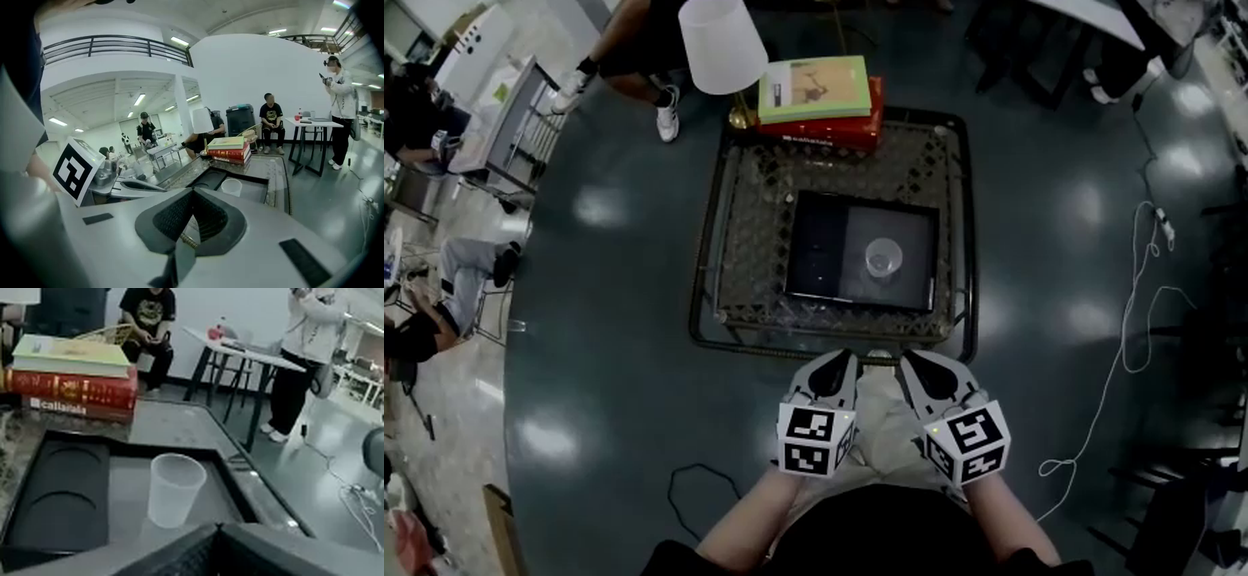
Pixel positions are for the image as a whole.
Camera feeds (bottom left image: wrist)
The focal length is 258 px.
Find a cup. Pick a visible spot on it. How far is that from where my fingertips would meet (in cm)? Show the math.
Where the fingertips would meet: at (226, 520), depth ≈ 11.0 cm
Cup: at (175, 491), depth ≈ 28.9 cm
Forward = object depth - fingertip depth = 28.9 - 11.0 = 17.9 cm
Right of the fingertips ≈ -4.6 cm
Down from the fingertips ≈ 5.1 cm
Distance = sqrt(forward^2 + right^2 + down^2) = sqrt(17.9^2 + (-4.6)^2 + 5.1^2) = 19.2 cm
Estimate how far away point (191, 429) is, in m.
0.615
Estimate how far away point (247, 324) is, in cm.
282.9
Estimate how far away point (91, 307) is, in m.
1.715
